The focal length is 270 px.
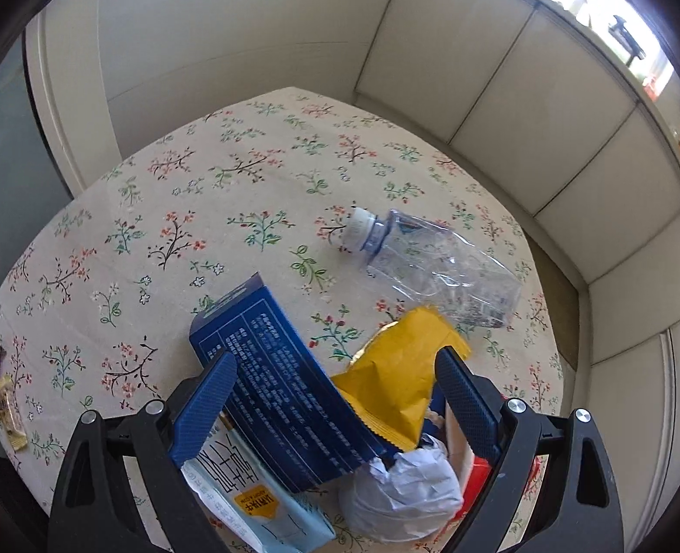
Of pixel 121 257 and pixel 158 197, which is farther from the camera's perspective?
pixel 158 197

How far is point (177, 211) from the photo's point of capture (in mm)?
203

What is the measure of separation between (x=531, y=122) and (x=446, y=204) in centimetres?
64.0

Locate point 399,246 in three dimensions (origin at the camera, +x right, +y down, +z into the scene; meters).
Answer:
(0.047, -0.024, 0.206)

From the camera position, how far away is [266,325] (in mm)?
133

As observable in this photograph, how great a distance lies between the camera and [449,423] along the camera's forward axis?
151 millimetres

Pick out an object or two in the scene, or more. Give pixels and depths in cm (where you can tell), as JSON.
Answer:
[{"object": "floral tablecloth", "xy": [177, 201], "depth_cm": 20.7}, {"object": "crumpled white paper ball", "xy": [402, 492], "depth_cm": 9.7}, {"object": "pale blue milk-type pack", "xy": [255, 505]}, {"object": "clear plastic bottle", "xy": [441, 266]}, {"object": "dark blue carton", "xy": [272, 383], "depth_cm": 12.2}, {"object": "torn yellow wrapper", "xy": [398, 374], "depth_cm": 15.6}]

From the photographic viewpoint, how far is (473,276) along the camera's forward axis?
22.0 cm

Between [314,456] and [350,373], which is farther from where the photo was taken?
[350,373]

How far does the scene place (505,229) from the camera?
324mm

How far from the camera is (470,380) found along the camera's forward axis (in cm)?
8.1

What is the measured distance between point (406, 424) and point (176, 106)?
54.4 centimetres

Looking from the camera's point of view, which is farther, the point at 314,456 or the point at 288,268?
the point at 288,268

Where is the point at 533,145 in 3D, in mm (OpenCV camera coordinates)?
(602, -407, 594)

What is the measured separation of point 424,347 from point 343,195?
161mm

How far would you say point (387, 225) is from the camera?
0.204 m

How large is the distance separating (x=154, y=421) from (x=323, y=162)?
273mm

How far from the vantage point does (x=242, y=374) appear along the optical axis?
12.4cm
